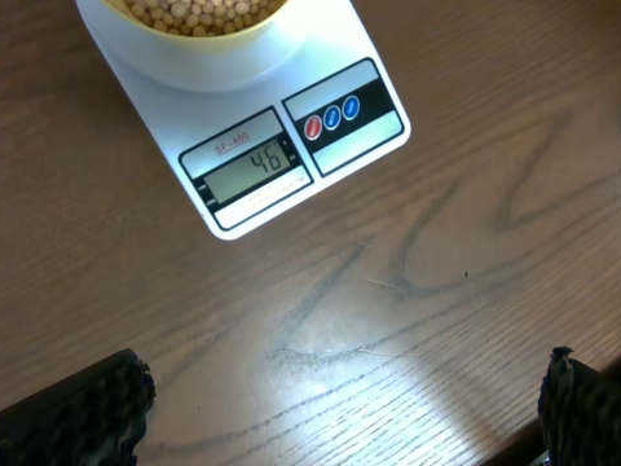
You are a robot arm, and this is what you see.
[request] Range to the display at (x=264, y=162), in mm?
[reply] Looks like 271 mm.
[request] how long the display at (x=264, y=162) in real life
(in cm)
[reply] My estimate is 5.2 cm.
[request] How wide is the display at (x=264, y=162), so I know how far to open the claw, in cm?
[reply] Roughly 1.9 cm.
